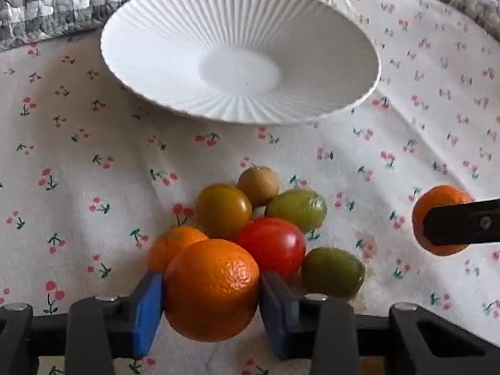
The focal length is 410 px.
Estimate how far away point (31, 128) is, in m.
0.28
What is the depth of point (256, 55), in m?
0.35
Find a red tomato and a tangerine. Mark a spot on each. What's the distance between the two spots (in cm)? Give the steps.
Red tomato: at (278, 245), depth ≈ 20.4 cm
Tangerine: at (210, 300), depth ≈ 13.0 cm
Offset across the image ≈ 3.4 cm
Depth offset = 20.4 - 13.0 = 7.4 cm
Total distance = √(offset across the image² + depth offset²) = √(3.4² + 7.4²) = 8.1 cm
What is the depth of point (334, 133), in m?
0.30
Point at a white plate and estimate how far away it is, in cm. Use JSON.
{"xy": [225, 50], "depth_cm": 34.9}
